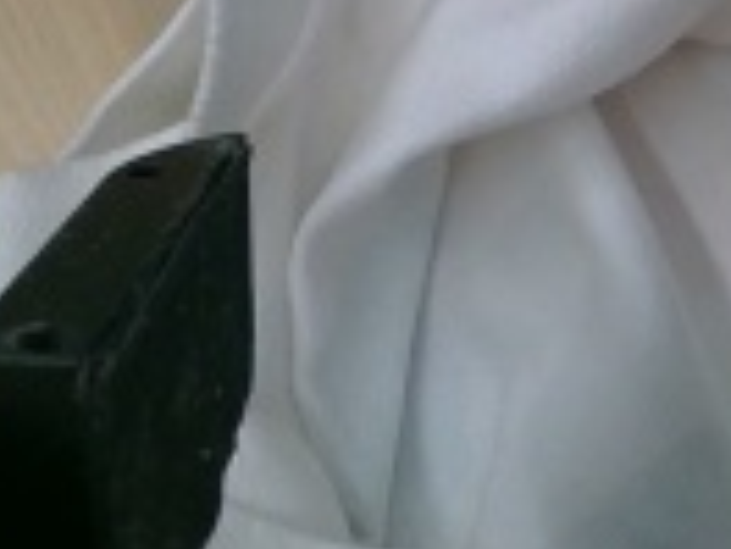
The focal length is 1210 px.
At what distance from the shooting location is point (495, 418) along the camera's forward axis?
16.8cm

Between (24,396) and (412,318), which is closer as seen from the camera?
(24,396)

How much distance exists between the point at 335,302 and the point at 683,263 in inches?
2.07

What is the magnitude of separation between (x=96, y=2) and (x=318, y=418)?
9.9 centimetres

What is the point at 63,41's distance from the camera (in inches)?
8.70

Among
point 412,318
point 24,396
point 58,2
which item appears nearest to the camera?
point 24,396

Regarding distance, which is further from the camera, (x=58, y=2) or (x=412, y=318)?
(x=58, y=2)

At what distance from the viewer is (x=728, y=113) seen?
17.9 cm

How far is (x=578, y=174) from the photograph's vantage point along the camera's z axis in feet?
0.53

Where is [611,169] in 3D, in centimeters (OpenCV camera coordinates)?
(3.4, -1.4, 16.2)

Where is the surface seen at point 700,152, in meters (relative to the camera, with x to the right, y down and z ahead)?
(0.051, -0.019, 0.179)

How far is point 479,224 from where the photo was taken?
6.85 inches

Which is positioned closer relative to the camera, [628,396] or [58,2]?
[628,396]

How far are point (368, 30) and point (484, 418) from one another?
0.192ft

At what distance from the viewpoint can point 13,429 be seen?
0.07 meters

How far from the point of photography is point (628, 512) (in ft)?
0.47

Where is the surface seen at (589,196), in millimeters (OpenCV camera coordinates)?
(31, -11, 161)

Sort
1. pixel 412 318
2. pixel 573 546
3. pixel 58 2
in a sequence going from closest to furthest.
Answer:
pixel 573 546 < pixel 412 318 < pixel 58 2

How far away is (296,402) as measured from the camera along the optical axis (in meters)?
0.16

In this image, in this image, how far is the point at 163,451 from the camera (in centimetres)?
8.2

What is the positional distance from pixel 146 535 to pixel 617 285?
0.300 ft
